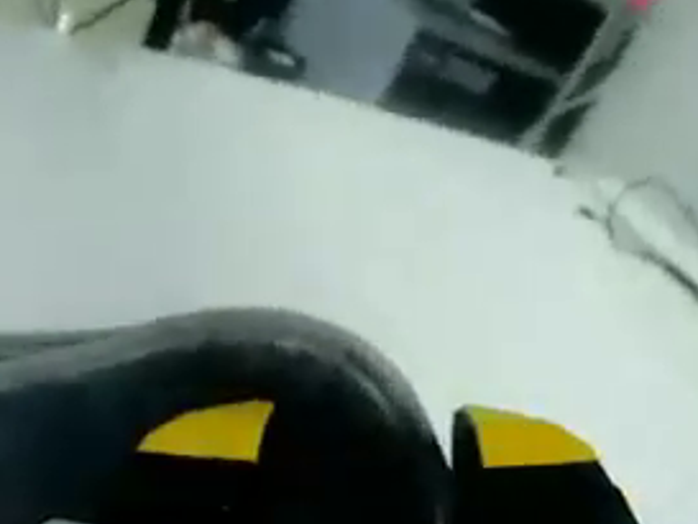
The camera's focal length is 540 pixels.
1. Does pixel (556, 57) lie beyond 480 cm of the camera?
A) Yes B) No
B
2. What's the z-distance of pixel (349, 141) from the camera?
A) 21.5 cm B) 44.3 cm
B
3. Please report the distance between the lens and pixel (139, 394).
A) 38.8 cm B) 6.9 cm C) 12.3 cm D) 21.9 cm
C
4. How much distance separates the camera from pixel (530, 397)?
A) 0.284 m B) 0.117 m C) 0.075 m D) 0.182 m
A
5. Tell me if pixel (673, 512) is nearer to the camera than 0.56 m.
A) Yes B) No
A
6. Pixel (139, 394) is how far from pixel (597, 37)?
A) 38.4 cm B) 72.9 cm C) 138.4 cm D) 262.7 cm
D
